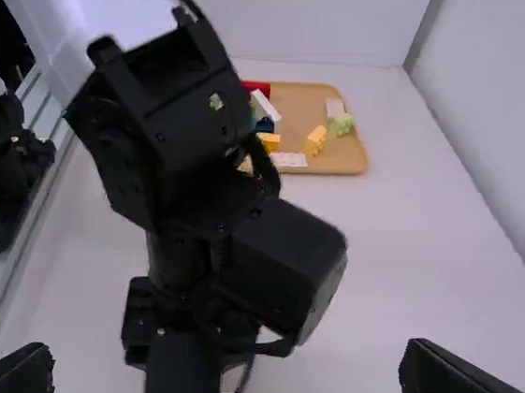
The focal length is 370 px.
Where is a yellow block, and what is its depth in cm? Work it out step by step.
Pixel: (315, 140)
Edges: (311, 155), (319, 125)
Size in pixels = sqrt((319 - 311)^2 + (155 - 125)^2) = 31 px
Real size: about 5.5 cm
Distance from the camera = focal length * real size / size in pixels = 370 * 5.5 / 31 = 65.6 cm
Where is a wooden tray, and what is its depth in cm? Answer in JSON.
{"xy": [298, 103], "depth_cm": 71.8}
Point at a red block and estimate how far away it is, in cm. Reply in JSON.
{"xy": [255, 84], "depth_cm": 70.0}
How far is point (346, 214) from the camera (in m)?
0.54
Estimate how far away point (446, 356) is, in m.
0.08
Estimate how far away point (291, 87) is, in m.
0.75
